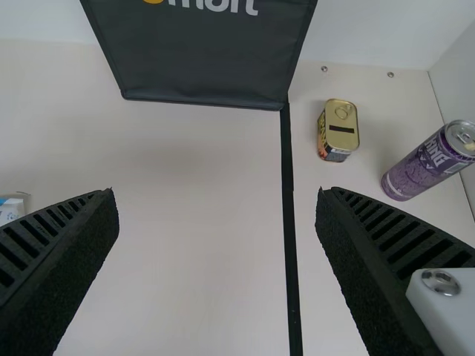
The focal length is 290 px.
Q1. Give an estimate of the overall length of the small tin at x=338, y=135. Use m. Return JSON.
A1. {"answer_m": 0.11}

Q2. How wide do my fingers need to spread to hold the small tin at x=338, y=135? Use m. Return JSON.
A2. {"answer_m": 0.06}

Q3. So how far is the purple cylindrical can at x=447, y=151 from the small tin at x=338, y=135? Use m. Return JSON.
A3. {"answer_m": 0.16}

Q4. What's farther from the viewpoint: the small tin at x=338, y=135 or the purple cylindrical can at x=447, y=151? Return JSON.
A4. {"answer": "small tin"}

